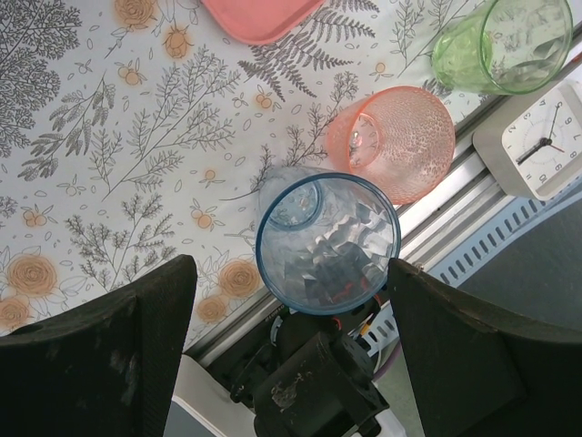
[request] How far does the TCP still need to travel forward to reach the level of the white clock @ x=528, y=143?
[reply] Close to 0.18 metres.
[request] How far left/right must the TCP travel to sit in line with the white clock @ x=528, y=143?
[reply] 0.22 metres to the right, approximately.
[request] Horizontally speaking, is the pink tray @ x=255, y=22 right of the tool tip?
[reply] No
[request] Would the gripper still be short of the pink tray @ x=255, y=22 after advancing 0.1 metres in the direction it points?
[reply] Yes
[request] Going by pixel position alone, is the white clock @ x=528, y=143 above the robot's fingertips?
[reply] Yes.
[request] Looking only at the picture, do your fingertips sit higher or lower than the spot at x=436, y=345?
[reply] The fingertips are higher in the picture.
